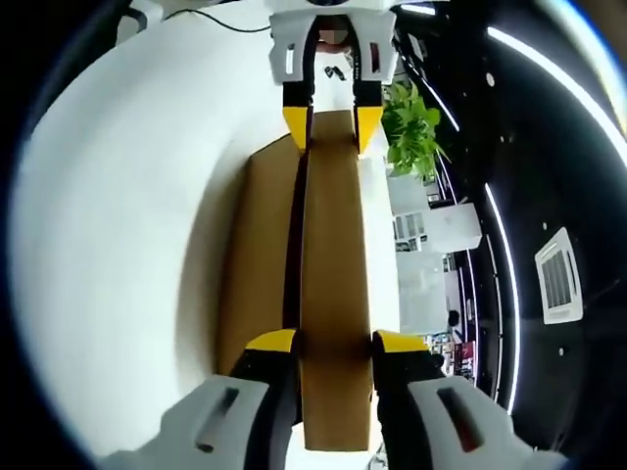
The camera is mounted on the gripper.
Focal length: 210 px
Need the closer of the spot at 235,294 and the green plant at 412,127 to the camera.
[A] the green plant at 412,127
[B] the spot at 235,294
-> B
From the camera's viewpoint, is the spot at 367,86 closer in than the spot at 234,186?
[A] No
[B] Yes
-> B
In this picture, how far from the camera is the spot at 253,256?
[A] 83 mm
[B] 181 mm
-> B
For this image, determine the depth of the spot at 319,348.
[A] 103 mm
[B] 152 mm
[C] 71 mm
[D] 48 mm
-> A
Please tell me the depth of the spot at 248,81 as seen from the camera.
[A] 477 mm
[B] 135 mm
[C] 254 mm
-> C
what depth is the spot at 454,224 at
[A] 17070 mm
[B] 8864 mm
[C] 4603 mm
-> C
